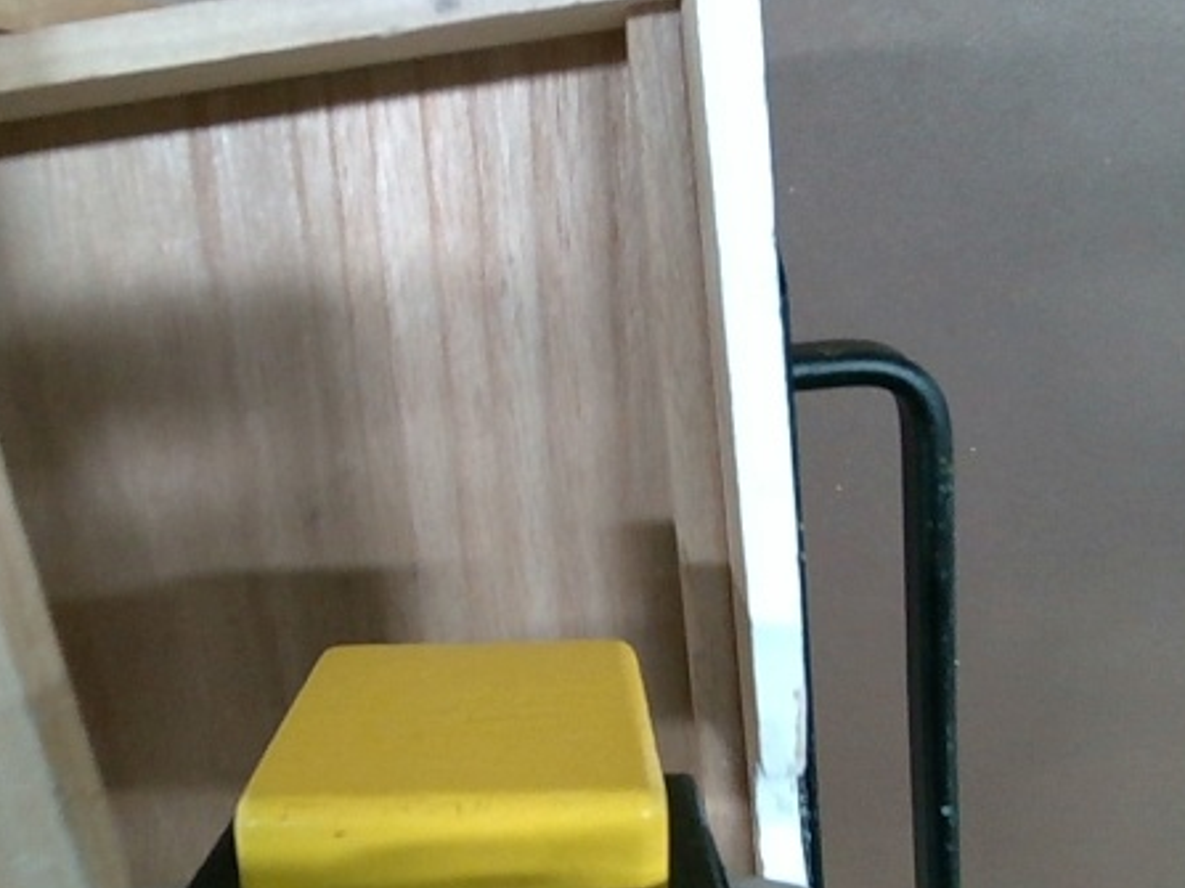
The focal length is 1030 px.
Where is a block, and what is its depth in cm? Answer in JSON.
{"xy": [449, 817], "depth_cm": 11.7}
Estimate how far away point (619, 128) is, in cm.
17.7
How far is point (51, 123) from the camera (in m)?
0.191
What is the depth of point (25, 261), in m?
0.202
